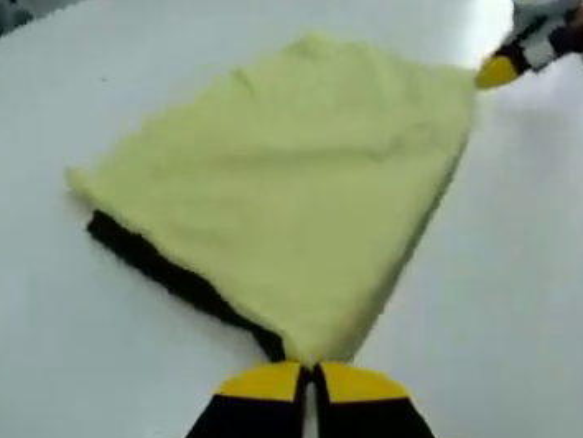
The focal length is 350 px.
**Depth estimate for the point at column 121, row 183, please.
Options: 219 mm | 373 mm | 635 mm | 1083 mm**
219 mm

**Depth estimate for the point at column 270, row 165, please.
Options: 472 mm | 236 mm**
236 mm

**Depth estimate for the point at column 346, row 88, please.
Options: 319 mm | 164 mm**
319 mm

